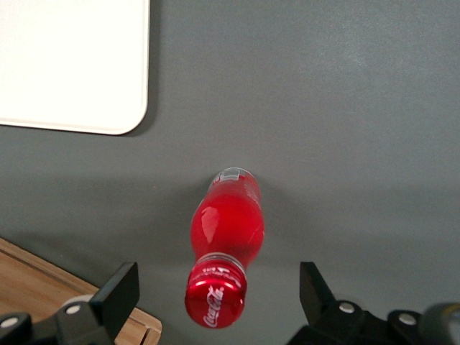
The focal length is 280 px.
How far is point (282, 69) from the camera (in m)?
0.266
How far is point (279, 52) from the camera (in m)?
0.263
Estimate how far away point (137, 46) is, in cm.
26.4
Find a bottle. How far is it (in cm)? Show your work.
Position in the image: (227, 222)
Edge pixels: (192, 245), (258, 250)
Span in pixels = √((258 - 192)² + (250 - 245)²) = 66 px
True span ≈ 4.1 cm
Distance from the camera = focal length · true span / span in pixels = 280 · 4.1 / 66 = 17.4 cm
